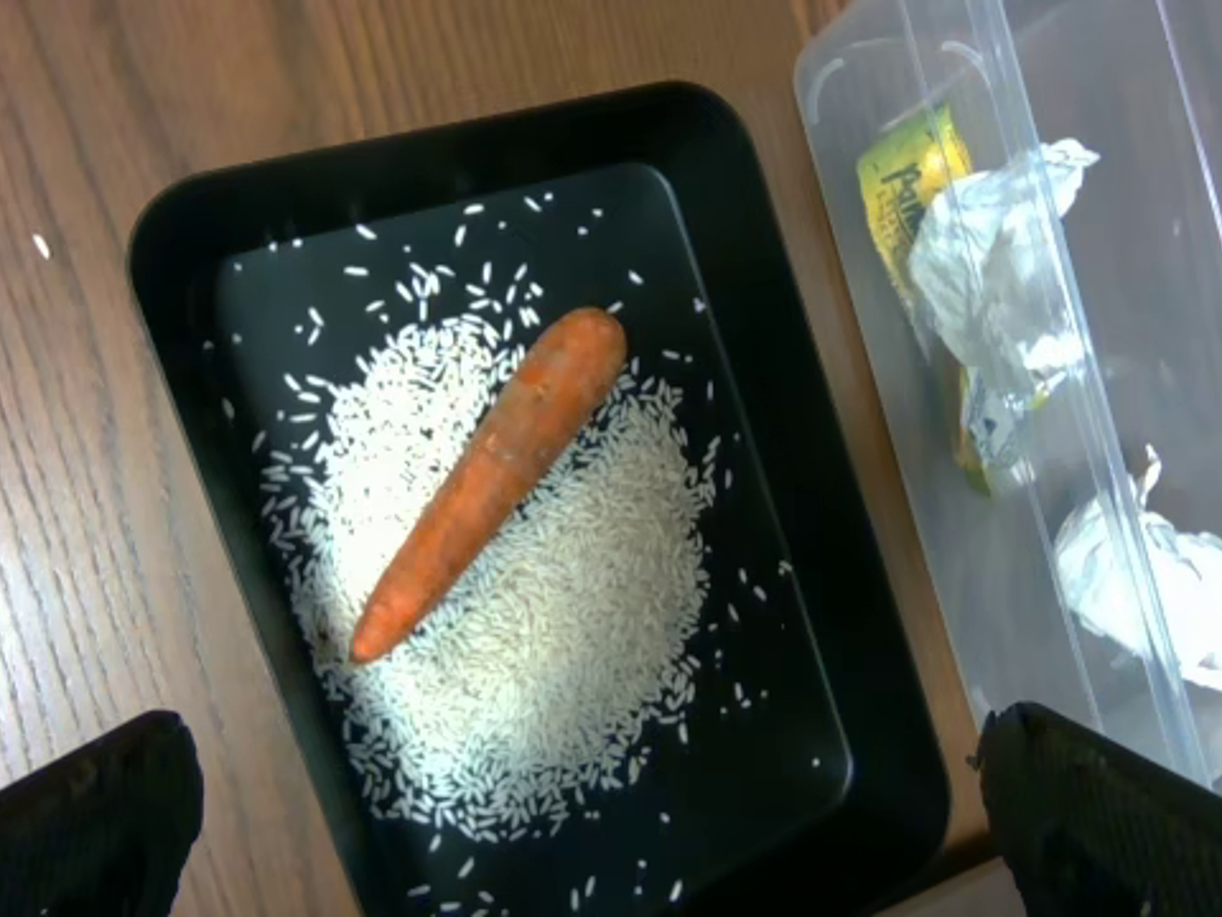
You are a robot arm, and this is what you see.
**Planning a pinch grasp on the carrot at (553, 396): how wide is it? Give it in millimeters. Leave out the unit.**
22

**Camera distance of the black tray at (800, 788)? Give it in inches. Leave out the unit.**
12.0

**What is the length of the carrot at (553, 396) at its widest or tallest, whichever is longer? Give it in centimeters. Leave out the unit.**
12.9

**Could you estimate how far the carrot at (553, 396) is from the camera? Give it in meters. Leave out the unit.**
0.250

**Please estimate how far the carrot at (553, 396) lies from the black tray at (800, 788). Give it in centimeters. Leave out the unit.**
17.5

